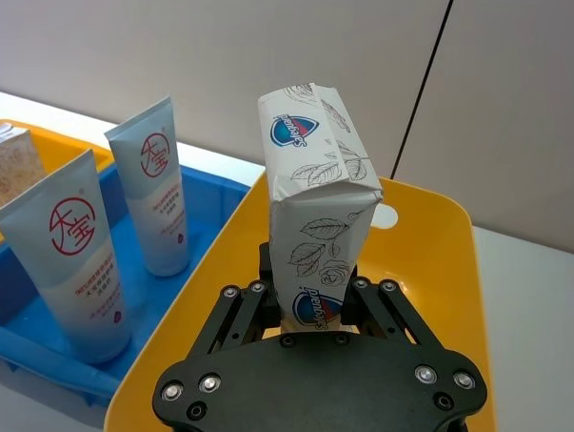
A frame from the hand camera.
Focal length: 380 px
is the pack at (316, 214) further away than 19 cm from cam nope
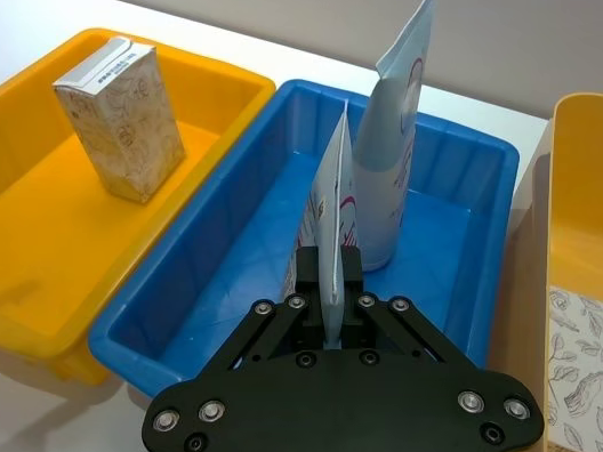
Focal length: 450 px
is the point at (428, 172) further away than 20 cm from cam yep
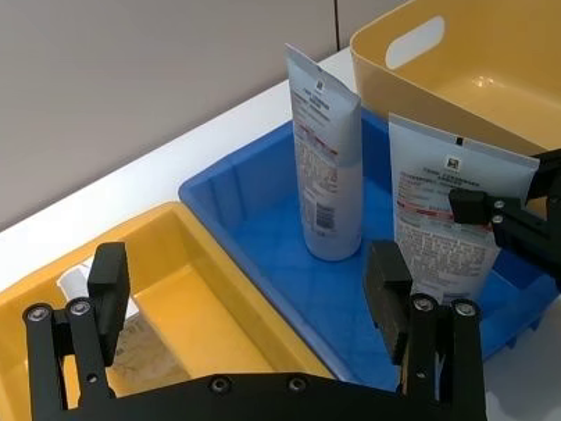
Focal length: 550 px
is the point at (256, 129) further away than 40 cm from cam yep
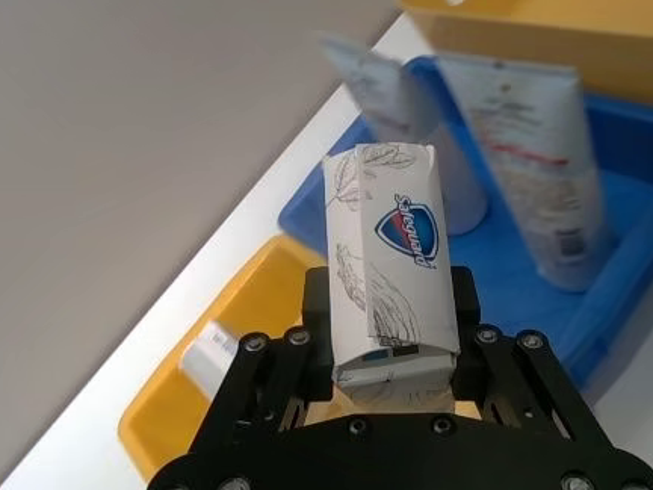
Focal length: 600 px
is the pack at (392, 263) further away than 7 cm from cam yep
